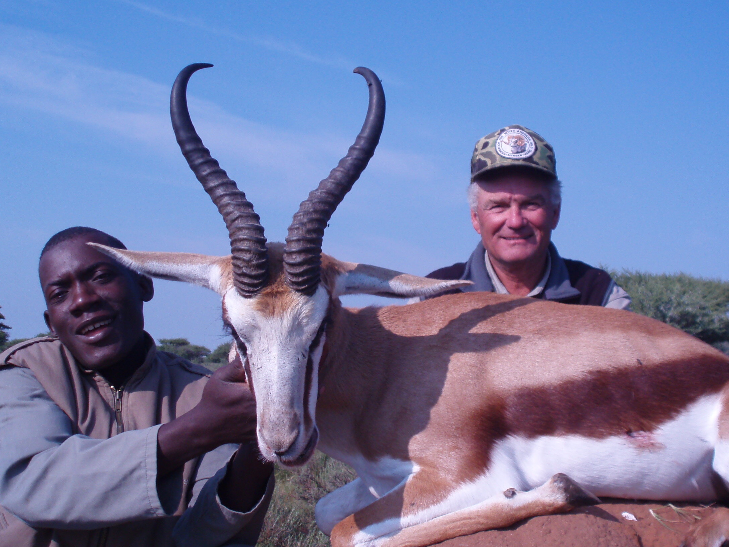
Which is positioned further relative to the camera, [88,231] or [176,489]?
[88,231]

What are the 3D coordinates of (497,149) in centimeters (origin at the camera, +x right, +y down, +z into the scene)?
(113, -105, 581)

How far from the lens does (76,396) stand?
14.0ft

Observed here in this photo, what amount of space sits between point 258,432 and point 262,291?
738 mm

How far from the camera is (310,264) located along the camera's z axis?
3.65 metres

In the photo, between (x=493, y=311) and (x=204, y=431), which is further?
(x=493, y=311)

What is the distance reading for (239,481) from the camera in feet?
12.5

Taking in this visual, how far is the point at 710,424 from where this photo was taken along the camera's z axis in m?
3.56

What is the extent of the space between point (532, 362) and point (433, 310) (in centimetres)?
84

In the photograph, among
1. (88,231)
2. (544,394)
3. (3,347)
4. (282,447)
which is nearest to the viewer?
(282,447)

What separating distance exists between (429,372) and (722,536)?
5.60ft

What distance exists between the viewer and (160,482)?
3656mm

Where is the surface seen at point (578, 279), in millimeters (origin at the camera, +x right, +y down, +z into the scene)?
(1931, 50, 6104)

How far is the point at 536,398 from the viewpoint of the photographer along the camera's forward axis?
12.4 feet

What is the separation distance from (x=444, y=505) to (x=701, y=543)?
1260 mm

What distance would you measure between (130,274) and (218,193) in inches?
41.2

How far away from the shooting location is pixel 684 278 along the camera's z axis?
912 inches

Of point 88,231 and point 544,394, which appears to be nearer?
point 544,394

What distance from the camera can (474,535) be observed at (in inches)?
134

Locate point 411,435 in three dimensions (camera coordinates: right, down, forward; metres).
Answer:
(0.26, 0.90, 3.84)

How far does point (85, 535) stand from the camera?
3900 mm

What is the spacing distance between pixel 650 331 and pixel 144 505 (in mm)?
2924

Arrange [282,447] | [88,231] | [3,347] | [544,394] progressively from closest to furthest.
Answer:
[282,447] < [544,394] < [88,231] < [3,347]
